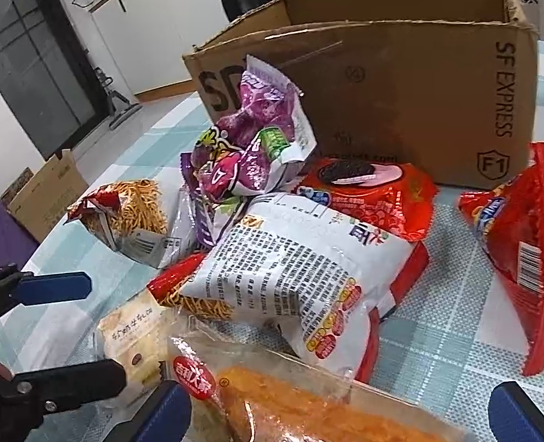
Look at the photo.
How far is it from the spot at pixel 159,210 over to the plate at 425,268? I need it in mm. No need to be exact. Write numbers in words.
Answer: plate not visible
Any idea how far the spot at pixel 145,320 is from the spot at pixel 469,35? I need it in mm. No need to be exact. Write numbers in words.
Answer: two hundred thirty-five millimetres
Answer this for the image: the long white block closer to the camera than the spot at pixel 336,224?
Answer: no long white block in view
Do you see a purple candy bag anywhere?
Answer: yes
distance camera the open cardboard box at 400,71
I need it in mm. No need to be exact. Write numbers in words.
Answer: one hundred eighty millimetres
